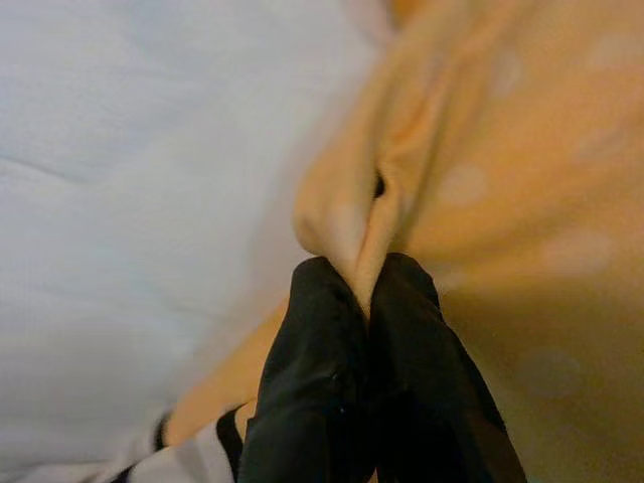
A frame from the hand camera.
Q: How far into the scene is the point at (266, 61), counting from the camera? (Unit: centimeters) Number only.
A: 12.7
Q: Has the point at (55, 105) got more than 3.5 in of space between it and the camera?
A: Yep
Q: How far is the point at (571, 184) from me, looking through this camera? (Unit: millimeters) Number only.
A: 91
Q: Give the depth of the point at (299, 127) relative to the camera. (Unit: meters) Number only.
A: 0.115
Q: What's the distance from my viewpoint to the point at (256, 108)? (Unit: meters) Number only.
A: 0.122
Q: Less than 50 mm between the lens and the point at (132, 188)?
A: Nope
